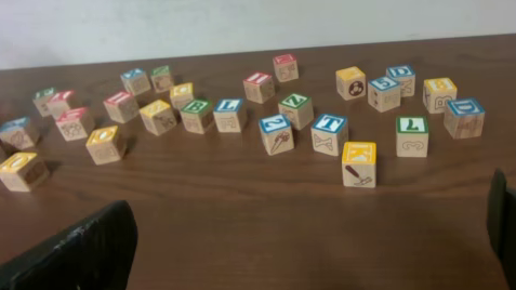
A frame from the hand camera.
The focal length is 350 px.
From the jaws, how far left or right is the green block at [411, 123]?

Right 106 mm.

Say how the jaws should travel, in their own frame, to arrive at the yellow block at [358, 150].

Right 49 mm, down 107 mm, forward 203 mm.

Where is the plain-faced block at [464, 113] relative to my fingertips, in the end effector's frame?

Right 161 mm, down 89 mm, forward 246 mm.

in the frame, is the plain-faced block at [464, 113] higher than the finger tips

Yes.

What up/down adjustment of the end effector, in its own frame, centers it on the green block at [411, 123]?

Down 96 mm.

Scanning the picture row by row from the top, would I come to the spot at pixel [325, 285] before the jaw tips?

No.

